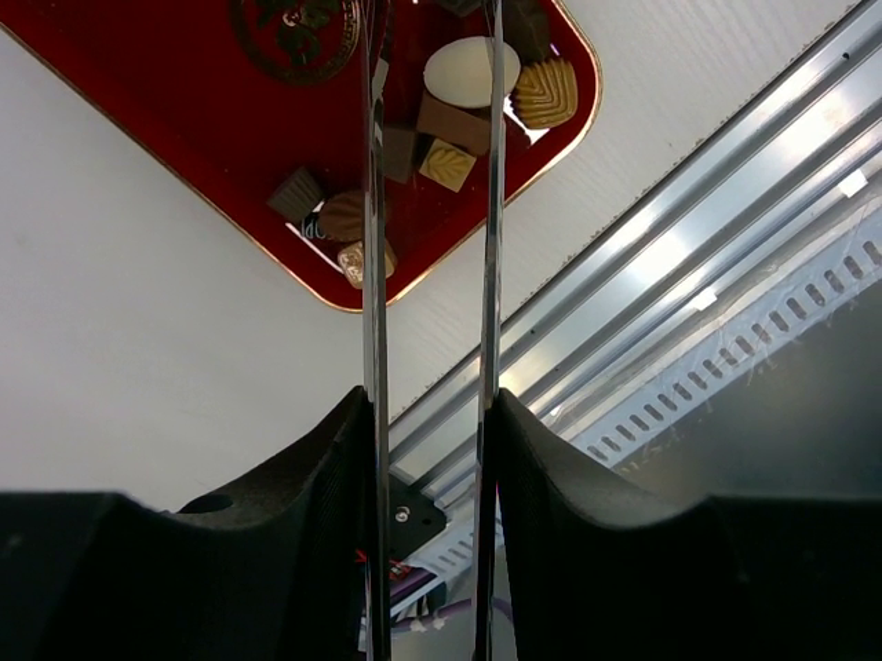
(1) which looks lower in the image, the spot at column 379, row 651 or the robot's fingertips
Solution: The spot at column 379, row 651.
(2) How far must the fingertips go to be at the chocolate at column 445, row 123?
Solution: ~13.6 centimeters.
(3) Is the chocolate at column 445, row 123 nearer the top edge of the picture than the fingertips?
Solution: Yes.
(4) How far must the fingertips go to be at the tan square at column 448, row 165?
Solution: ~13.1 centimeters.
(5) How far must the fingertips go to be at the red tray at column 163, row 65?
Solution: ~19.9 centimeters.
